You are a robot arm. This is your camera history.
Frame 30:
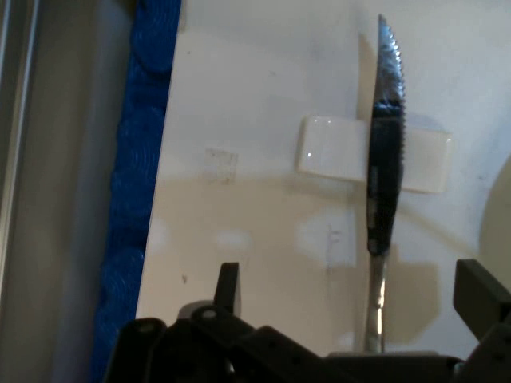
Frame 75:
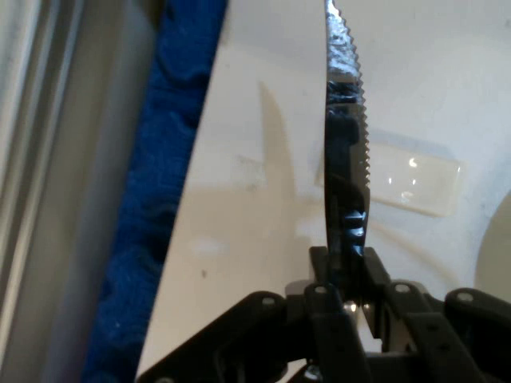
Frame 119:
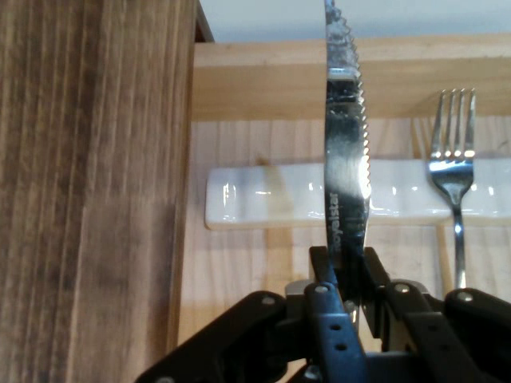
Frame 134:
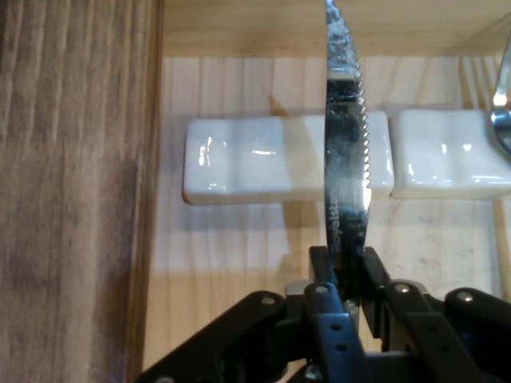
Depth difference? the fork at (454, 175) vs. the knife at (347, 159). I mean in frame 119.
14.6 centimeters
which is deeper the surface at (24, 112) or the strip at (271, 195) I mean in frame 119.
the strip at (271, 195)
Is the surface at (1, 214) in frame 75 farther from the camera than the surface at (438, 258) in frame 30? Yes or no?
yes
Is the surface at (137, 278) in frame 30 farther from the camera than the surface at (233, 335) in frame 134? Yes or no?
yes
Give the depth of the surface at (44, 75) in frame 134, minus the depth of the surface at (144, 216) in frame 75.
-37.2 centimeters
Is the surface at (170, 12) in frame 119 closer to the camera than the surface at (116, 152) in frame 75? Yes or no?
yes
